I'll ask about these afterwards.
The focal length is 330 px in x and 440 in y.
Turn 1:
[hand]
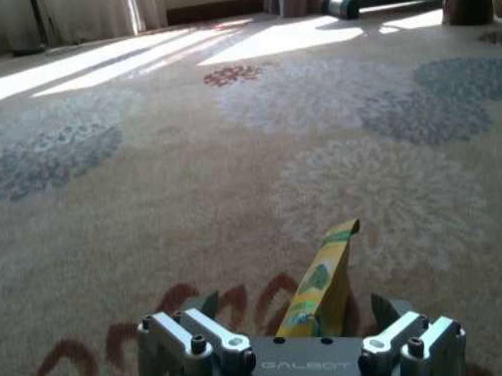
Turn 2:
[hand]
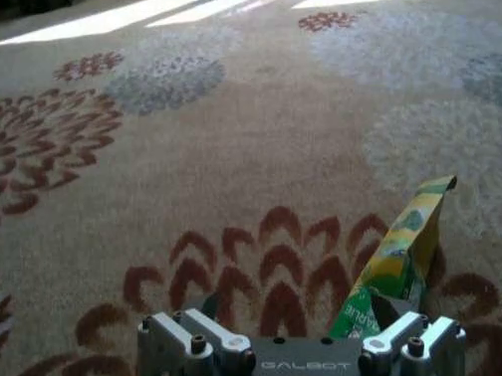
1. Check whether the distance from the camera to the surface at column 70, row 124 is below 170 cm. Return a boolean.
True
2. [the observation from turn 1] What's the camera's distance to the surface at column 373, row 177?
It's about 53.0 cm away.
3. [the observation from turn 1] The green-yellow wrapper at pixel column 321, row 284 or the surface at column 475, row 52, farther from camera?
The surface at column 475, row 52.
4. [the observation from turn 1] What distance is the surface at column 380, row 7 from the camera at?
I'd estimate 199.8 cm.
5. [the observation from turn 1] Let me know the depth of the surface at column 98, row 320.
Close to 38.7 cm.
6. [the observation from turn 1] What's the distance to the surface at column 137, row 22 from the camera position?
The depth is 240.5 cm.
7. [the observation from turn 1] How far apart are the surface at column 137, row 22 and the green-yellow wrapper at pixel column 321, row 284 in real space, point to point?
Close to 247.1 cm.
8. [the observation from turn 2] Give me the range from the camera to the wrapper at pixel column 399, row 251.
30.8 cm, roughly.
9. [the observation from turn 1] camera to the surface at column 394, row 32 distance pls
About 139.5 cm.
